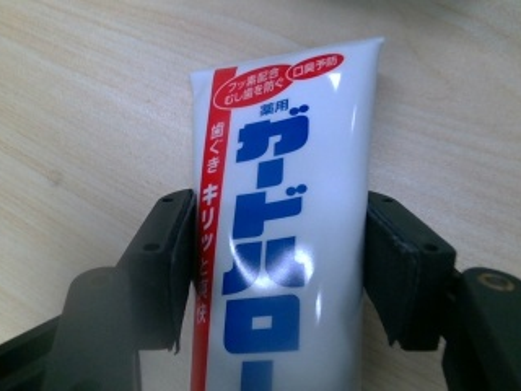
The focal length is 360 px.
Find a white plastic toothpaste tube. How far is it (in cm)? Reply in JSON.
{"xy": [284, 106], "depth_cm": 8.6}
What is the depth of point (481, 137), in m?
0.110
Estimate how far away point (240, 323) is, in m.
0.076
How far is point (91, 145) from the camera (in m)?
0.128
